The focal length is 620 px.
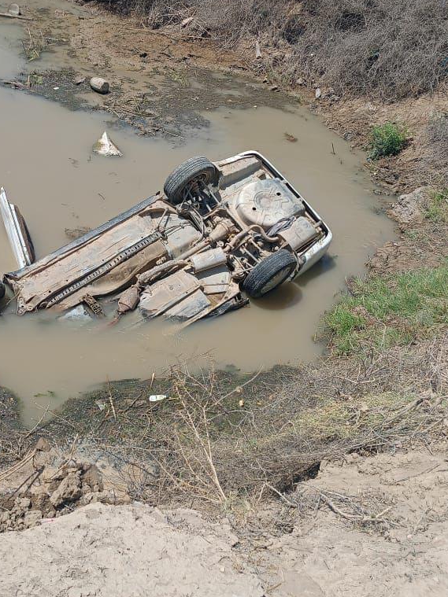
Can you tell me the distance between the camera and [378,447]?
5.40 m

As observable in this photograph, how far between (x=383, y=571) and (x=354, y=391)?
2.15 m

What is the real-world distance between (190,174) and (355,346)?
2.91 m

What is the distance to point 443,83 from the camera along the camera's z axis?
37.4 ft

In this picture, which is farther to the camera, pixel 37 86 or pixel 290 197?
pixel 37 86

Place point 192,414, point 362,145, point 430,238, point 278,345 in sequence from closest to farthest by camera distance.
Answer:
point 192,414 → point 278,345 → point 430,238 → point 362,145

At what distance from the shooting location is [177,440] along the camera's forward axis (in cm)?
567

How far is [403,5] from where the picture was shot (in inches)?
478

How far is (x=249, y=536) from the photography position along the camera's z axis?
4552 mm

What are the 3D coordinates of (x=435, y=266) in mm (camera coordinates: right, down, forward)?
(2755, -432, 8300)

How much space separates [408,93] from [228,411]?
803 centimetres

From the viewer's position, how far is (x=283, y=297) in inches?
313

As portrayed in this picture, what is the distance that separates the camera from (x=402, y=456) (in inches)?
208

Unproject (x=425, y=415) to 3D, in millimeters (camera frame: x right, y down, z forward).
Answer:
(1734, 1004, 5551)

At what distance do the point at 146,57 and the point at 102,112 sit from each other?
2683 millimetres

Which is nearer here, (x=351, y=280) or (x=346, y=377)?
(x=346, y=377)

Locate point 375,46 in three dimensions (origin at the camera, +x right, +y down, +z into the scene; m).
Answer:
(2.95, -4.91, 12.00)

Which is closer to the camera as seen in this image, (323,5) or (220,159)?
(220,159)

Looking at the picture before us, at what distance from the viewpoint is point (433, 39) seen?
11.6 m

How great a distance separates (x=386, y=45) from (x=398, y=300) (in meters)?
6.59

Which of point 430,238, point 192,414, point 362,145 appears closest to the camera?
point 192,414

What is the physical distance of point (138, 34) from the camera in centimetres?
1359

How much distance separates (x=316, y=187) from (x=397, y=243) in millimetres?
1719
